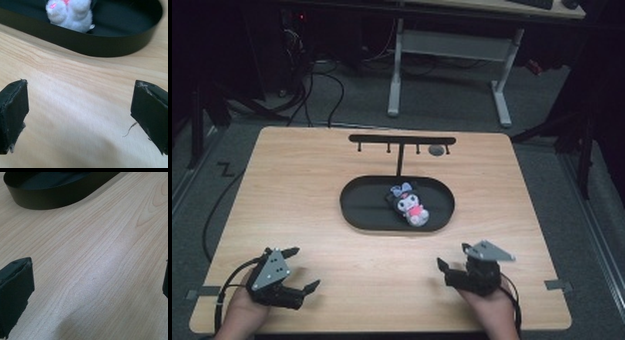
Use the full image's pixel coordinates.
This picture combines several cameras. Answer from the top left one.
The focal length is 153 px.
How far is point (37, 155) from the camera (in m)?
0.12
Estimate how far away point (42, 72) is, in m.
0.17
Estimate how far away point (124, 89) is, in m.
0.15
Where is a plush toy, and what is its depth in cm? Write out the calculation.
Position in the image: (70, 12)
Opposite edges: (47, 16), (92, 16)
Apparent span = 92 − 47 = 45 px
Real span ≈ 5.7 cm
Depth = focal length × real span / apparent span = 153 × 5.7 / 45 = 19.4 cm
